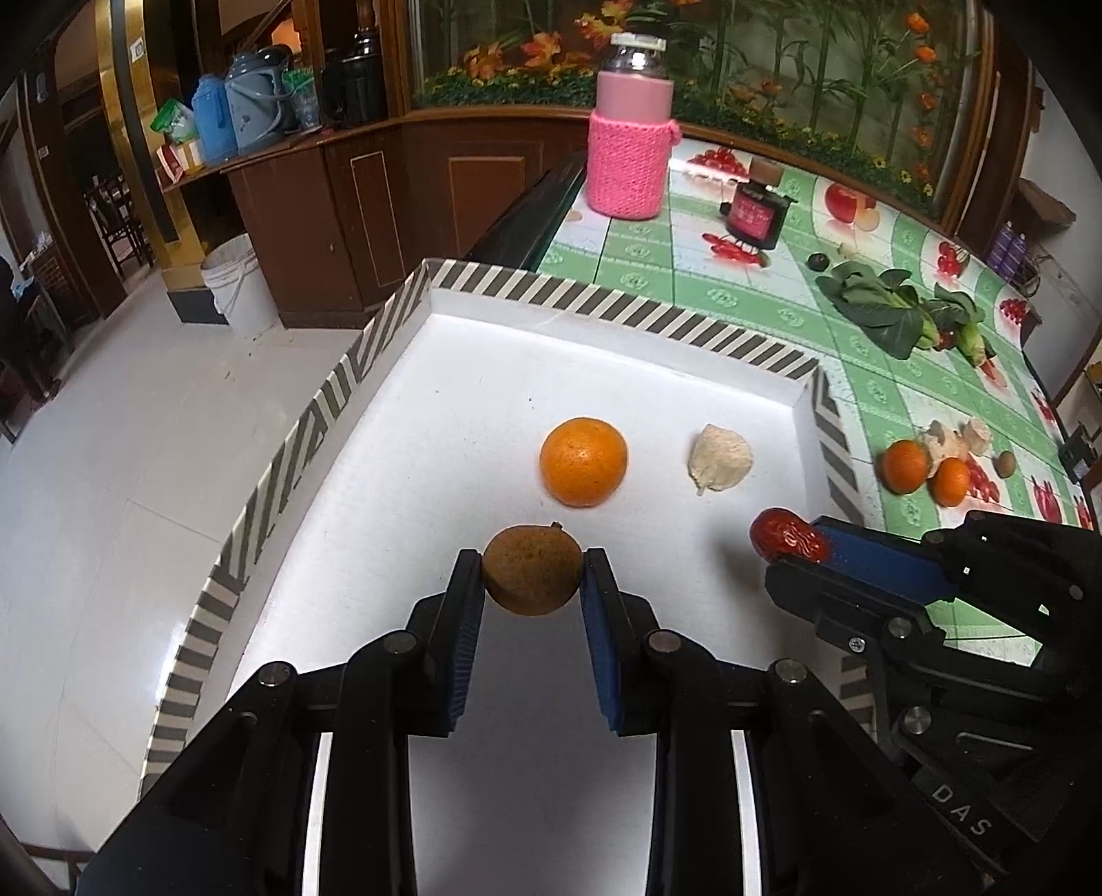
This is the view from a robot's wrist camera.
The brown kiwi located at (529, 564) has a depth from the camera of 4.2in.
The real width of the brown kiwi located at (529, 564) is roughly 1.0in.
